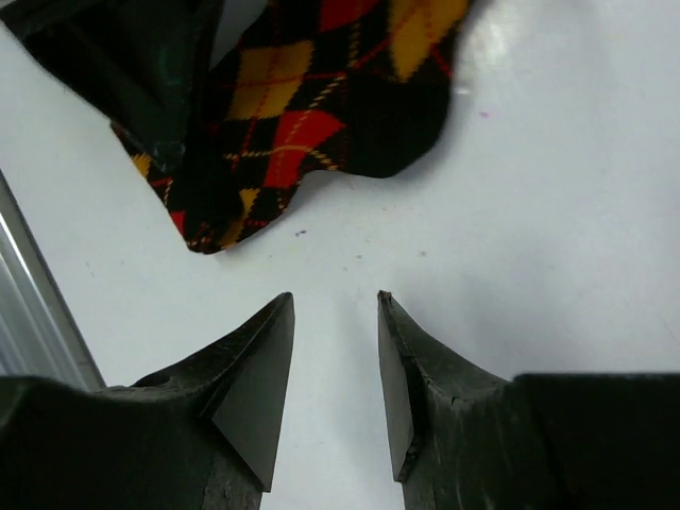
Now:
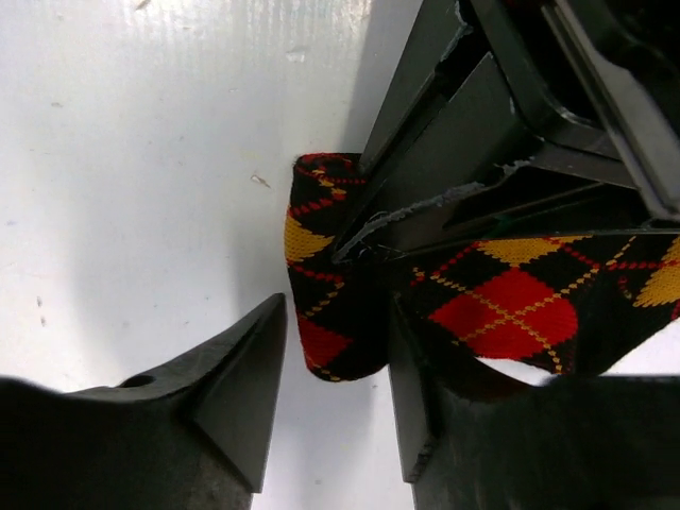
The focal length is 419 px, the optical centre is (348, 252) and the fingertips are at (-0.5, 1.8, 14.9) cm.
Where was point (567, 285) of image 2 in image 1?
[313, 99]
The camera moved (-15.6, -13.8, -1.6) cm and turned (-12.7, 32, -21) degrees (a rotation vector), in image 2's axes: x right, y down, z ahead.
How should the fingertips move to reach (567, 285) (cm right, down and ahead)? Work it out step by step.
In image 1: (313, 99)
Lens distortion: small
Without the rotation = (313, 99) rotated by (12.7, -32, 21) degrees = (125, -120)
Shift in x = 125 - 567 = -442 px
Pixels from centre = 125 - 348 = -223 px
Depth = (focal length * move right - pixels from centre * move ahead) / shift = (419 * (-15.6) - (-223) * (-1.6)) / (-442) = (-6536.4 - 356.8) / (-442) = -6893.2 / (-442) = 15.6 cm
Right of the camera = (x - centre x) * depth / focal length = (567 - 348) * 15.6 / 419 = 8.2 cm
Down from the camera = (y - centre y) * depth / focal length = (285 - 252) * 15.6 / 419 = 1.2 cm
Offset = (right, down, depth) - fingertips = (8.2, 1.2, 15.6) - (-0.5, 1.8, 14.9) = (8.7, -0.6, 0.7) cm
If I closed now, would that point be between the fingertips? no
